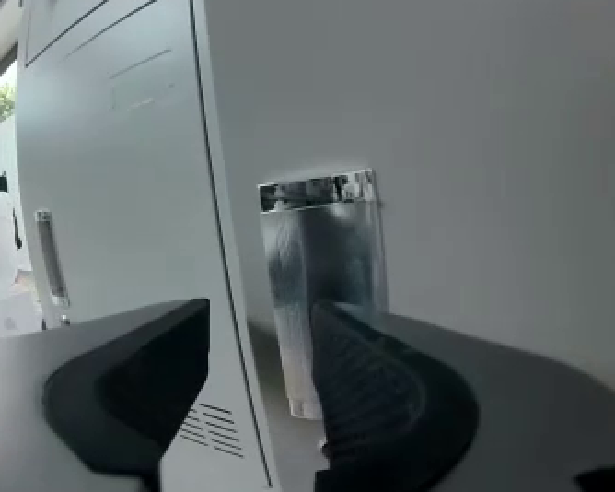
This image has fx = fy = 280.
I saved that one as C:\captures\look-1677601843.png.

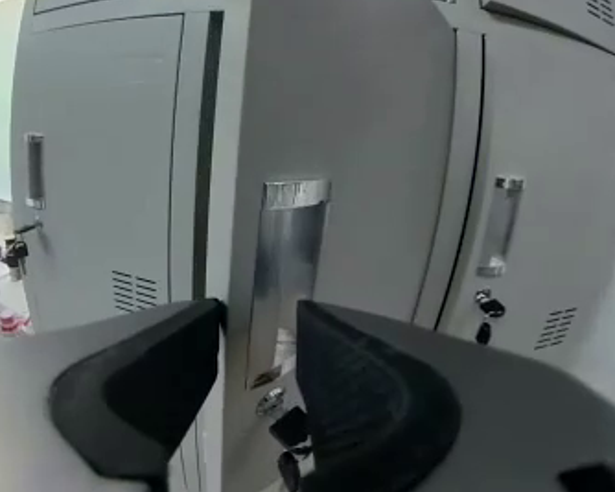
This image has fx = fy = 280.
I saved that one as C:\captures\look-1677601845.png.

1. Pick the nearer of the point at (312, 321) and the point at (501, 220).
the point at (312, 321)
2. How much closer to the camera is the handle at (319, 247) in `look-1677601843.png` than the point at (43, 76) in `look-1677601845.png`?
6.8 centimeters
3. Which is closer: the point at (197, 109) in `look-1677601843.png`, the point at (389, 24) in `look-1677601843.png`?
the point at (389, 24) in `look-1677601843.png`
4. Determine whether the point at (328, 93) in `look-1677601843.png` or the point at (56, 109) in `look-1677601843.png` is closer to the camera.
the point at (328, 93) in `look-1677601843.png`
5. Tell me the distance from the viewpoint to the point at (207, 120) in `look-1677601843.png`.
~14.6 centimeters
